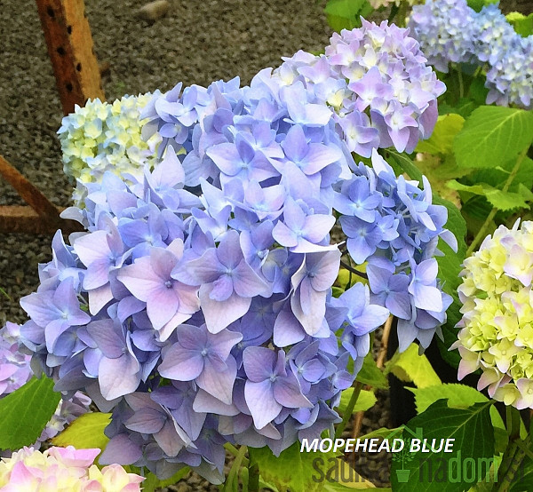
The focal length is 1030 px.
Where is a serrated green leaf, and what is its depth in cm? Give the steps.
Location: (306, 470)
Opposite edges: (250, 457), (374, 486)
Span in pixels = √((374 - 250)² + (486 - 457)²) = 127 px
Physical span ≈ 7.7 cm
Depth = focal length · physical span / span in pixels = 1030 · 7.7 / 127 = 62.4 cm
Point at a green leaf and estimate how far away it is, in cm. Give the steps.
Location: (453, 462)
Opposite edges: (395, 491), (491, 405)
Span in pixels = √((491 - 395)² + (491 - 405)²) = 129 px
Physical span ≈ 8.9 cm
Depth = focal length · physical span / span in pixels = 1030 · 8.9 / 129 = 71.1 cm
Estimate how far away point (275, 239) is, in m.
0.53
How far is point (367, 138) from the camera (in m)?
0.69
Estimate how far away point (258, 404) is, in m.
0.55
